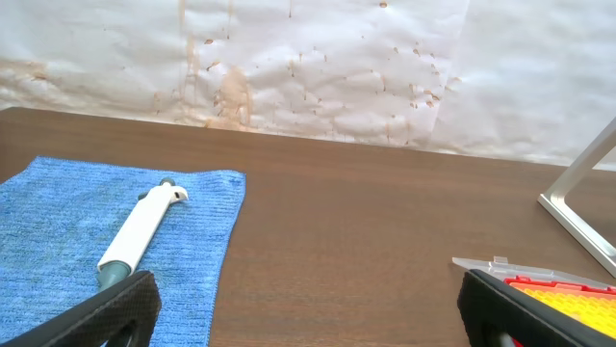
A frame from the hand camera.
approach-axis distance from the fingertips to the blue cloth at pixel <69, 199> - 23.0 centimeters
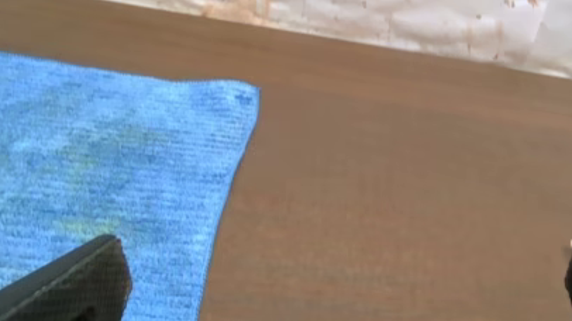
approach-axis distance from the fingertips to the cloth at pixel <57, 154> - 19.7 centimeters
